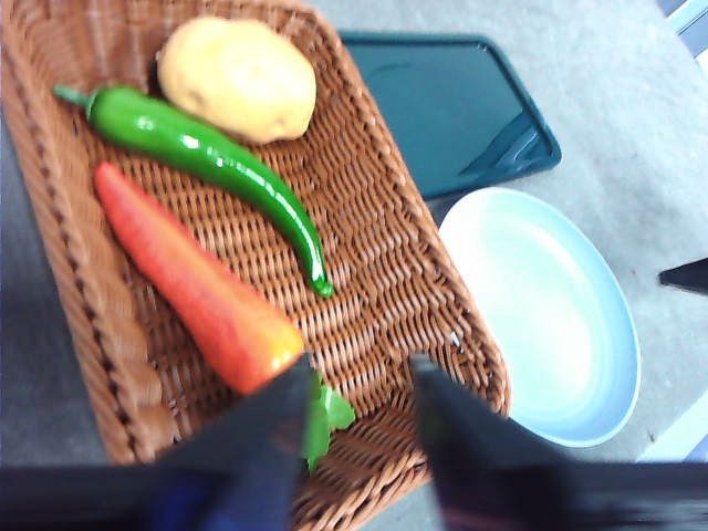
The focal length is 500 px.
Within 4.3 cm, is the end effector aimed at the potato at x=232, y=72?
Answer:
No
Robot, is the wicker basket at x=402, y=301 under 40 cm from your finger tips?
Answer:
Yes
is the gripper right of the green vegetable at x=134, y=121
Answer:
Yes
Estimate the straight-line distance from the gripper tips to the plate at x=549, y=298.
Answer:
~33.5 cm
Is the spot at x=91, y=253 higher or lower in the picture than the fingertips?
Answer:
Higher
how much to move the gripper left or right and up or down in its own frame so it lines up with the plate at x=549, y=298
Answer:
Right 15.5 cm / down 10.1 cm
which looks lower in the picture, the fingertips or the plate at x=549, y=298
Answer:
The fingertips
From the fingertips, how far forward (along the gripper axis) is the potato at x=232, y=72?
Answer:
~19.3 cm
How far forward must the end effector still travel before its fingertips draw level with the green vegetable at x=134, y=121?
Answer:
~16.5 cm
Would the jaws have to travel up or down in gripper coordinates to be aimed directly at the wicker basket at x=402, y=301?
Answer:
Down
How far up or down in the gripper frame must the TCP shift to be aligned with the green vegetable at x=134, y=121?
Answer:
Up 5.0 cm
